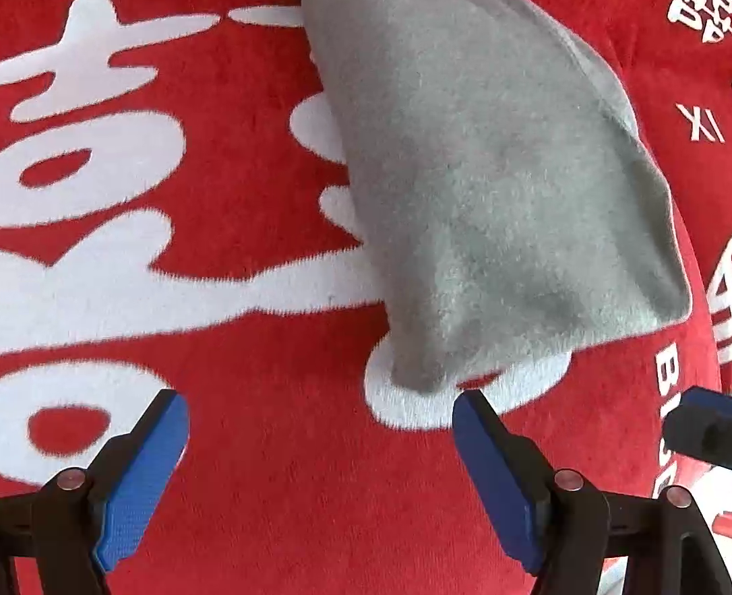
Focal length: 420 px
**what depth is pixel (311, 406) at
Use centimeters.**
17.8cm

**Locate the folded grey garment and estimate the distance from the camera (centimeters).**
(478, 162), 16.4cm

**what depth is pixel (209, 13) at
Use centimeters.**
21.9cm

